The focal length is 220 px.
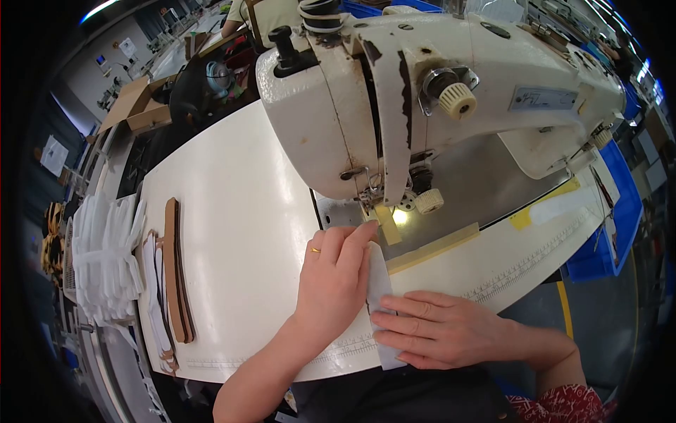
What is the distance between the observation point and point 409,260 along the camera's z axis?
0.842 feet

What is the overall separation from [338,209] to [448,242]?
151 millimetres

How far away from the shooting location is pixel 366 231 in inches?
8.63

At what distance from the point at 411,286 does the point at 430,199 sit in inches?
5.70

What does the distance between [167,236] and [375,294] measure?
408mm

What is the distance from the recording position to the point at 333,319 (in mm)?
190

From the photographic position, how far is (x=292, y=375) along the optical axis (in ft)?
0.64

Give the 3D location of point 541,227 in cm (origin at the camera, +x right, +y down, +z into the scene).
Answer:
(28.7, 2.3, 24.1)

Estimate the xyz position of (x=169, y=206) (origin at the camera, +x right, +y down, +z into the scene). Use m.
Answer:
(-0.387, -0.013, 0.332)

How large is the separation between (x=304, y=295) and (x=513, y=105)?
24.5 centimetres

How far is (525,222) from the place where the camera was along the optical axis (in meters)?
0.25

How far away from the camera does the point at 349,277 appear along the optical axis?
195 mm

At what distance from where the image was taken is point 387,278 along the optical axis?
0.827ft

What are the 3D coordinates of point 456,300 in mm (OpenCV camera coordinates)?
(114, 99, 211)

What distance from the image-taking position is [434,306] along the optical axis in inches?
8.14

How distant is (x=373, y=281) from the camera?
0.25 meters
